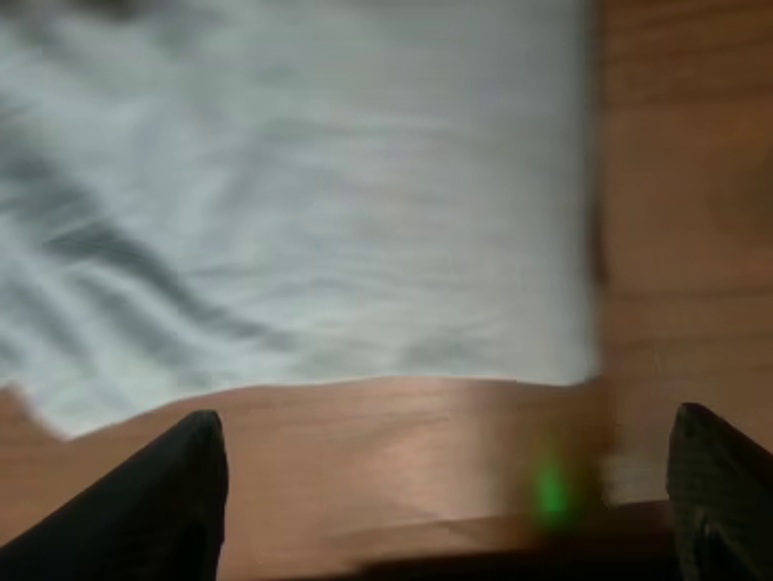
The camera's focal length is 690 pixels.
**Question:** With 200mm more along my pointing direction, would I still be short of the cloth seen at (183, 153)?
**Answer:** no

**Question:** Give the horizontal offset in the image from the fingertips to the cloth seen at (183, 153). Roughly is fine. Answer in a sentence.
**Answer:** The lateral offset of the cloth seen at (183, 153) from the gripper fingertips is 7cm to the left.

